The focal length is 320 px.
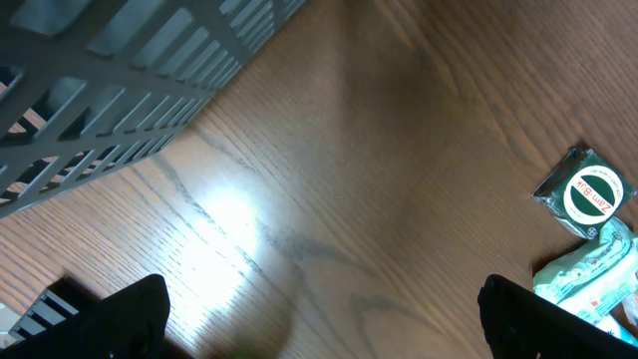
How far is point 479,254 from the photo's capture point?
1.073ft

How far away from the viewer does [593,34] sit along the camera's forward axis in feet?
0.99

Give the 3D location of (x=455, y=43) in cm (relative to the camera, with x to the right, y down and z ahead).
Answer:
(12.3, -12.6, 29.5)

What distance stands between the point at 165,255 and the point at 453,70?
12.74 inches

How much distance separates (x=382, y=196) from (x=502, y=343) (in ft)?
0.76

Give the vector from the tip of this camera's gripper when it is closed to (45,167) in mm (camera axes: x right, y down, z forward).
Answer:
(-114, -39, 38)

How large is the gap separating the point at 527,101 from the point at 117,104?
1.095 feet

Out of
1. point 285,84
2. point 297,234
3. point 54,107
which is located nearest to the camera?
point 54,107

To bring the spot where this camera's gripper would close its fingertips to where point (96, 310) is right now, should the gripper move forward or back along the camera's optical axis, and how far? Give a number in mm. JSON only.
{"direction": "back", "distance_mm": 25}

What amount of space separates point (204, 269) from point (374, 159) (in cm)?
19.6

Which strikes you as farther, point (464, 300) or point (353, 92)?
point (464, 300)

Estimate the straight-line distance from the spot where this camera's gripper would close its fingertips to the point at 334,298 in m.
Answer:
0.25

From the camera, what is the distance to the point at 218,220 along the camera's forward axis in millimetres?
308

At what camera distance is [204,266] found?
31.4 cm

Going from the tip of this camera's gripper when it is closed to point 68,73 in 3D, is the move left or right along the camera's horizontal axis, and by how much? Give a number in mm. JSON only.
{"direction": "left", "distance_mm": 74}

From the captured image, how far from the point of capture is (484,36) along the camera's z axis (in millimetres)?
296

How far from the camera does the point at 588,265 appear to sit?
303 mm

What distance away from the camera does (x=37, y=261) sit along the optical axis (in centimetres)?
30.6

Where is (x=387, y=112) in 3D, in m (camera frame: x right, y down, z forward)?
(0.061, -0.063, 0.301)

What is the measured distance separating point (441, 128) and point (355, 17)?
128 mm

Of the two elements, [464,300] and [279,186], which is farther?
[464,300]

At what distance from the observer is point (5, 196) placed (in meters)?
0.13

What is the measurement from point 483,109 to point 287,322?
28.5cm

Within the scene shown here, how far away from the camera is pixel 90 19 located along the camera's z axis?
3.31 inches

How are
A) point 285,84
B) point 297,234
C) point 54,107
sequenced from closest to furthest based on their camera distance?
point 54,107 → point 285,84 → point 297,234

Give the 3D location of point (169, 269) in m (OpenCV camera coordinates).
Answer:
(-0.147, 0.087, 0.313)
